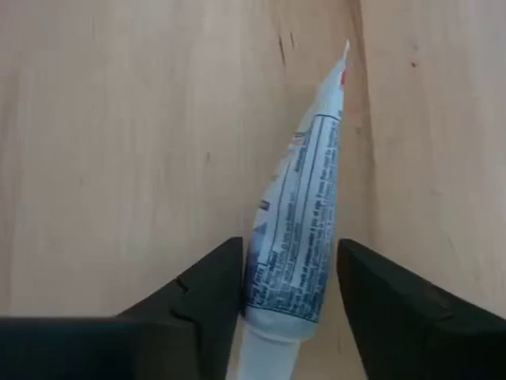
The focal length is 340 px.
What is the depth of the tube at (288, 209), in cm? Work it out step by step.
Real size ~ 2.2 cm
Endpoints: (260, 205), (335, 217)
Size in pixels = sqrt((335 - 260)**2 + (217 - 205)**2) = 76 px
Depth = focal length * real size / size in pixels = 340 * 2.2 / 76 = 9.8 cm
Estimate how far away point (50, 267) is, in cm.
11.3
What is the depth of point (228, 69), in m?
0.125
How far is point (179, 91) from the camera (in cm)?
12.3
